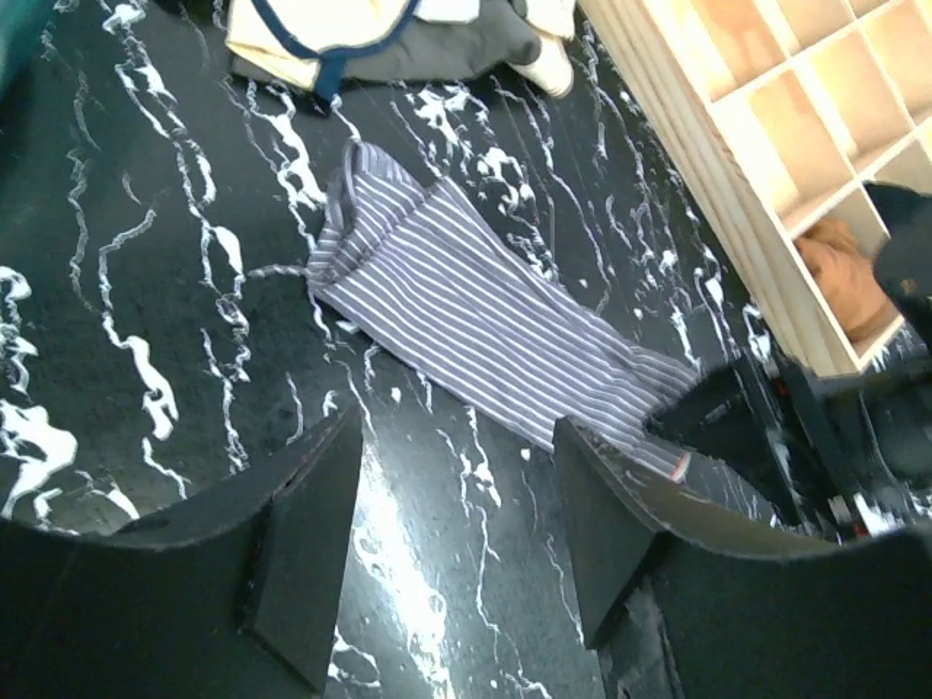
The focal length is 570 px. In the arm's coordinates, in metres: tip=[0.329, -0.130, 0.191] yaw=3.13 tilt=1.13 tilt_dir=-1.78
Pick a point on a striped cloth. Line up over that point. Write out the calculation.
Striped cloth: pixel (409, 261)
Spot straight below the gripper: (337, 456)
Offset right in the picture: about 0.036 m
Offset up in the picture: about 0.117 m
Picture right, in the arm's axes = (cos(yaw), sin(yaw)) = (cos(3.13), sin(3.13)) = (-1.000, 0.012)
Picture up, in the arm's axes = (-sin(yaw), cos(yaw)) = (-0.012, -1.000)
Move = offset right * picture right + offset up * picture up = 0.036 * (-1.000, 0.012) + 0.117 * (-0.012, -1.000) = (-0.037, -0.117) m
Target = tip + move = (0.329, -0.130) + (-0.037, -0.117) = (0.292, -0.247) m
Distance to move = sqrt((-0.037)^2 + (-0.117)^2) = 0.123 m
Lined up to begin with (within 0.02 m)? 0.123 >= 0.02, so no
